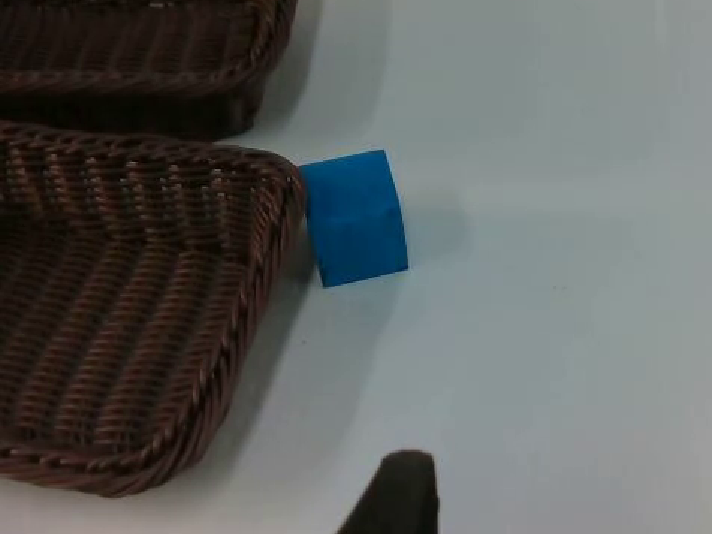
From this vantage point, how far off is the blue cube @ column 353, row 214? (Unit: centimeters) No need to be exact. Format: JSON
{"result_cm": 47}
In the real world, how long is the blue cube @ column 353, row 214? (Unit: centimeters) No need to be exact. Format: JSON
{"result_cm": 7}
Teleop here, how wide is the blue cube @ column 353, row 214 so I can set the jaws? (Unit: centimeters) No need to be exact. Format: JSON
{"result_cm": 5}
